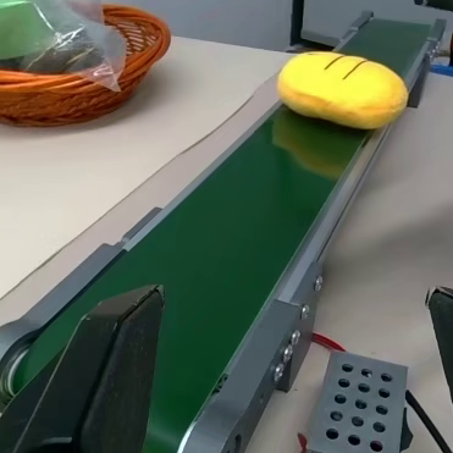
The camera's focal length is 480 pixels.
Prompt: i need the depth for the yellow plush toy
Give it in cm. Leave out the unit.
Response: 34.9

Prompt: How long is the yellow plush toy? Give it in cm. Leave out the unit.
Response: 9.9

